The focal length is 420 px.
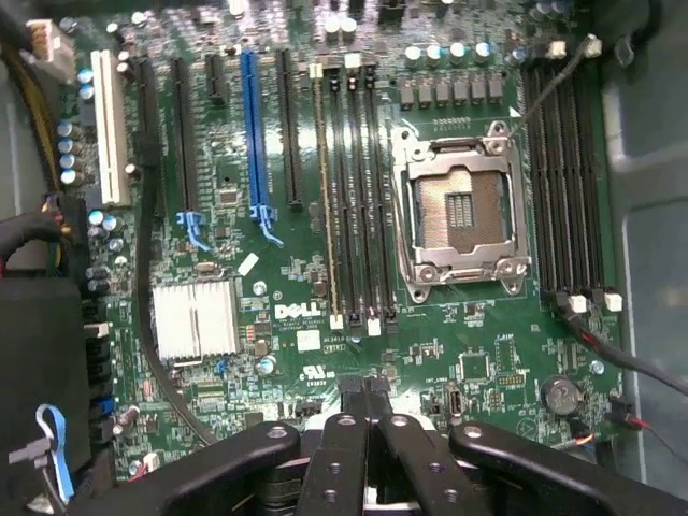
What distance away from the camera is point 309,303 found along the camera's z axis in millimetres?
252

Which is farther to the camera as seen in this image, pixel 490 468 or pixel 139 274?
pixel 139 274

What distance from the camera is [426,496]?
0.076 metres

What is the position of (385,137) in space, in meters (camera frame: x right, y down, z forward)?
(0.025, -0.075, 0.252)

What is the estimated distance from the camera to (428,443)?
98 mm

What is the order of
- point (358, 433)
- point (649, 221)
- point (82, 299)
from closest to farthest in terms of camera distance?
point (358, 433) → point (649, 221) → point (82, 299)

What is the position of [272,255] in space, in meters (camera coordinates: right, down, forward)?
(-0.042, -0.005, 0.252)

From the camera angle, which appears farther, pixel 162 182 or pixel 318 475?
pixel 162 182

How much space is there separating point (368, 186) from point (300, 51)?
0.092 meters

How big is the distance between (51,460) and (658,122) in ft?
1.050

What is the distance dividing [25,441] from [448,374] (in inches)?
8.40

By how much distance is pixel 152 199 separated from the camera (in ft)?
0.781

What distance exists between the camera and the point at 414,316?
0.253 meters

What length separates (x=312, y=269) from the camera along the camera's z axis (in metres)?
0.252

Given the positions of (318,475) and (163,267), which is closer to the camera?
(318,475)

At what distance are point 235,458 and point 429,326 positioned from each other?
180 millimetres

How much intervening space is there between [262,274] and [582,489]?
199mm

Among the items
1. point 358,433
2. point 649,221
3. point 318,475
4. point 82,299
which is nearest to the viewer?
point 318,475

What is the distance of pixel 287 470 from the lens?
3.74 inches

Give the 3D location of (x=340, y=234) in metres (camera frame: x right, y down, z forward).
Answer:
(-0.002, -0.017, 0.250)

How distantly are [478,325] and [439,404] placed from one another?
53mm

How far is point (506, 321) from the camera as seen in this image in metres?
0.253

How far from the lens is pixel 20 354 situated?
0.181 metres
